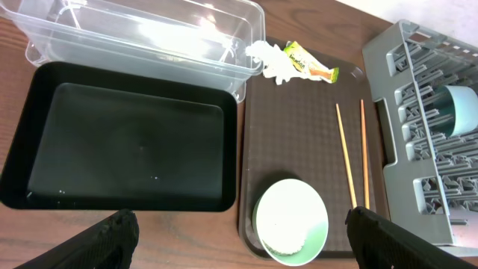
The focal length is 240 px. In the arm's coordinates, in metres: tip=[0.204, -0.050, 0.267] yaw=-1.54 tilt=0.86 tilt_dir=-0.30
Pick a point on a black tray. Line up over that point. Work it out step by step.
Black tray: pixel (123, 145)
Where the gripper would land: (167, 220)
Gap right in the image: about -0.073 m
Gap up in the image: about 0.101 m
Image right, in the arm's axes = (cos(yaw), sin(yaw)) = (cos(-1.54), sin(-1.54)) = (0.031, -1.000)
Image up, in the arm's axes = (-sin(yaw), cos(yaw)) = (1.000, 0.031)
Move = gap right * image right + gap up * image up = -0.073 * (0.031, -1.000) + 0.101 * (1.000, 0.031) = (0.099, 0.076) m
New position = tip + move = (0.204, -0.050) + (0.099, 0.076) = (0.303, 0.026) m
Distance to move = sqrt(0.099^2 + 0.076^2) = 0.125 m
Lined up before the move (within 0.02 m)? 0.125 >= 0.02, so no
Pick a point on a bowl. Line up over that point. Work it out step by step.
Bowl: pixel (289, 217)
Where the gripper would land: (167, 220)
Gap right in the image: about 0.185 m
Gap up in the image: about 0.007 m
Image right, in the arm's axes = (cos(yaw), sin(yaw)) = (cos(-1.54), sin(-1.54)) = (0.031, -1.000)
Image up, in the arm's axes = (-sin(yaw), cos(yaw)) = (1.000, 0.031)
Move = gap right * image right + gap up * image up = 0.185 * (0.031, -1.000) + 0.007 * (1.000, 0.031) = (0.013, -0.185) m
New position = tip + move = (0.204, -0.050) + (0.013, -0.185) = (0.217, -0.235) m
Distance to move = sqrt(0.013^2 + (-0.185)^2) = 0.185 m
Lined up before the move (within 0.02 m)? 0.185 >= 0.02, so no
